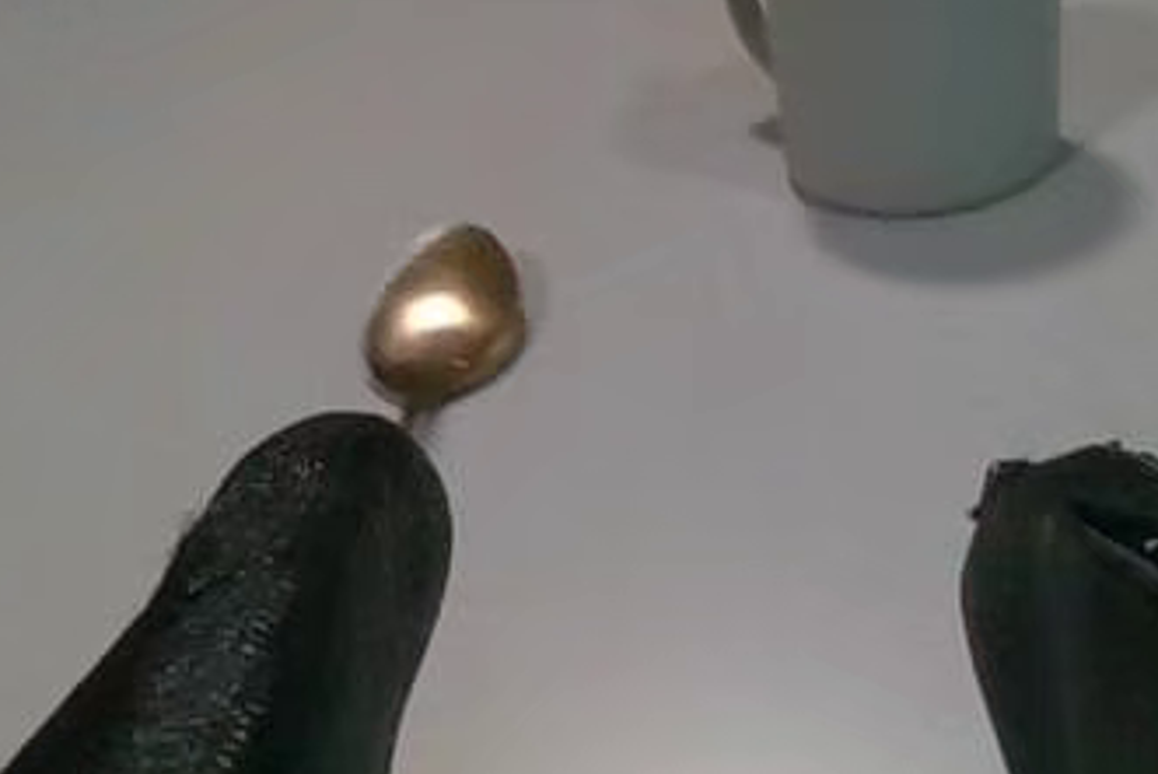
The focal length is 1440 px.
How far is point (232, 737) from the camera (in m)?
0.064
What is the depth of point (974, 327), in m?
0.312
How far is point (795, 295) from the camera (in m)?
0.334
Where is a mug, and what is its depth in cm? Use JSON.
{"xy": [904, 8], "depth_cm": 33.1}
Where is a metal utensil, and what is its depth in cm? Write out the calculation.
Location: (446, 330)
Endpoints: (367, 366), (516, 274)
Apparent span = √((516 - 367)² + (366 - 274)²) = 175 px
Physical span ≈ 4.3 cm
Depth = focal length × physical span / apparent span = 1440 × 4.3 / 175 = 35.4 cm
